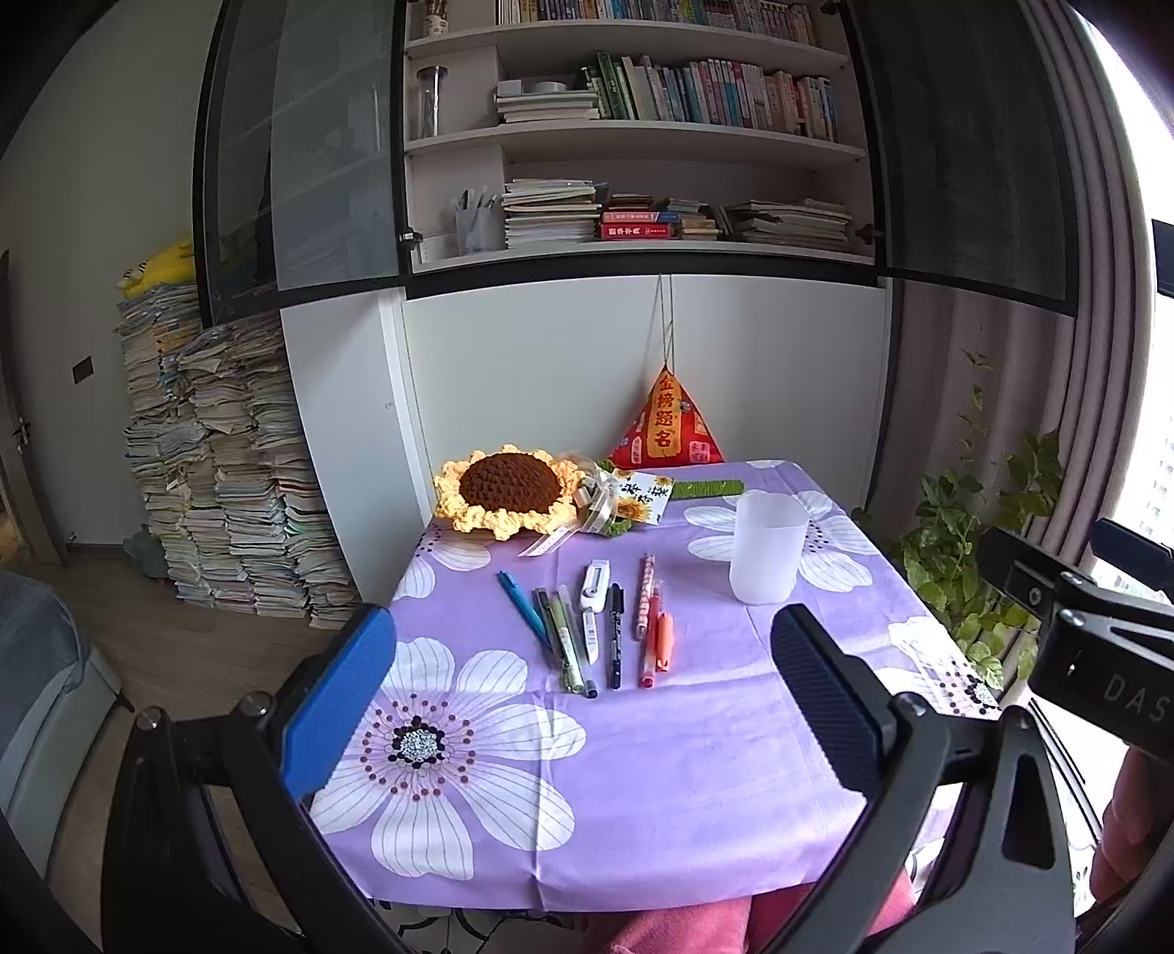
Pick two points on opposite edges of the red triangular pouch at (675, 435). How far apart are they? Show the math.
True span ≈ 16.8 cm
Endpoints: (640, 414), (720, 462)
Apparent span = √((720 − 640)² + (462 − 414)²) = 93 px
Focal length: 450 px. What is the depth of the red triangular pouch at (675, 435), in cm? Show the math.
Depth = focal length × true span / apparent span = 450 × 16.8 / 93 = 81.3 cm
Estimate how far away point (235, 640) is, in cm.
101.1
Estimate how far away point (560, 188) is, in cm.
74.9
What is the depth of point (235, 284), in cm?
68.2
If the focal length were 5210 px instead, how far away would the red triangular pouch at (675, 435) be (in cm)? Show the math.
Depth = focal length × true span / apparent span = 5210 × 16.8 / 93 = 941.2 cm
